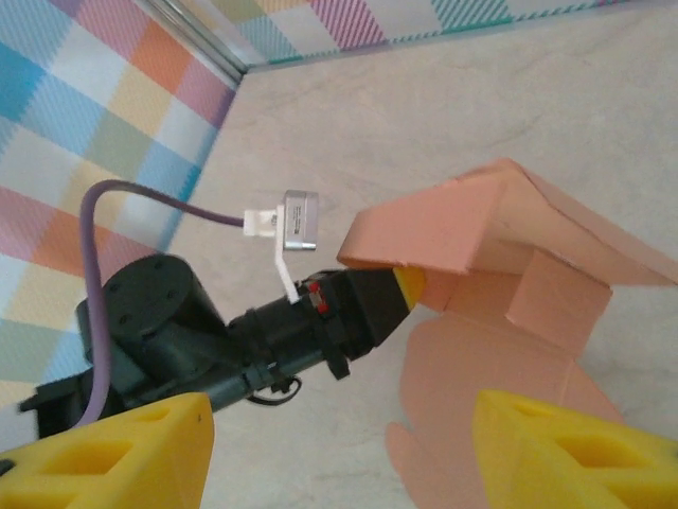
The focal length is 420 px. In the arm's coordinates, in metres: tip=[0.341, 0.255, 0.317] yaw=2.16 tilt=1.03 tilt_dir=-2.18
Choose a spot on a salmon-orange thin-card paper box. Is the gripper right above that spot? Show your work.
Salmon-orange thin-card paper box: pixel (488, 341)
Going straight down, the gripper lands at: (541, 448)
Gap right in the image ≈ -0.004 m
Gap up in the image ≈ 0.060 m
Image right, in the arm's axes = (cos(yaw), sin(yaw)) = (cos(2.16), sin(2.16)) = (-0.556, 0.831)
Image up, in the arm's axes = (-sin(yaw), cos(yaw)) = (-0.831, -0.556)
Move = gap right · image right + gap up · image up = -0.004 · (-0.556, 0.831) + 0.060 · (-0.831, -0.556) = (-0.048, -0.037) m
Goal = tip + move = (0.341, 0.255) + (-0.048, -0.037) = (0.293, 0.218) m
Distance to move = √((-0.048)² + (-0.037)²) = 0.061 m
Lined up (within 0.02 m)? 0.061 ≥ 0.02, so no
